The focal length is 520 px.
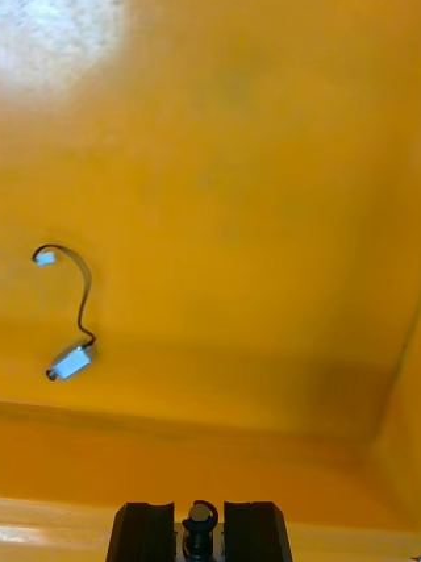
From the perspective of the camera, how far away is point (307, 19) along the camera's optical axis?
231 millimetres

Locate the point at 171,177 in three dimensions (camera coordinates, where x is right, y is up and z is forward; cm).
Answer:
(-1.9, 5.1, 25.2)

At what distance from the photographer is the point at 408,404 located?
0.28 m

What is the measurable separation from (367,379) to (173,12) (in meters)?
0.22

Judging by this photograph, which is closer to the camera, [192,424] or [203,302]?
[203,302]

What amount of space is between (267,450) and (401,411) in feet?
0.26

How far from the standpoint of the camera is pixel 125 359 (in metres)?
0.28

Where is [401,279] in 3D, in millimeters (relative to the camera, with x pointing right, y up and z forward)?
(102, 1, 277)

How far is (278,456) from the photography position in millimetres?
292

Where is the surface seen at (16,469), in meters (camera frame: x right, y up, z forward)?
(-0.094, -0.091, 0.248)

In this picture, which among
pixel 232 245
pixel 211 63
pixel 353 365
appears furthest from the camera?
pixel 353 365

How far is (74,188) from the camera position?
25.1cm

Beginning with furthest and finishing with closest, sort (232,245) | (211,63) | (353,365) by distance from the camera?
(353,365)
(232,245)
(211,63)

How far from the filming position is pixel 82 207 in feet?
0.83

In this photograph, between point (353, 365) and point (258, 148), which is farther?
point (353, 365)

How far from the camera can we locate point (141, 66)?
0.765 ft

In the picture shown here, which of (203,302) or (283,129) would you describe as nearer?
(283,129)

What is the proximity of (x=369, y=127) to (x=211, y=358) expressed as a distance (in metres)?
0.14

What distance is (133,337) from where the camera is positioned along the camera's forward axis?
0.28 m

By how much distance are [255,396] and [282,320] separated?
0.05 m

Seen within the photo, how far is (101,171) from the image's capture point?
0.815 ft

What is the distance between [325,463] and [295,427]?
0.086 ft

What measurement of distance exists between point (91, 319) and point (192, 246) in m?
0.07
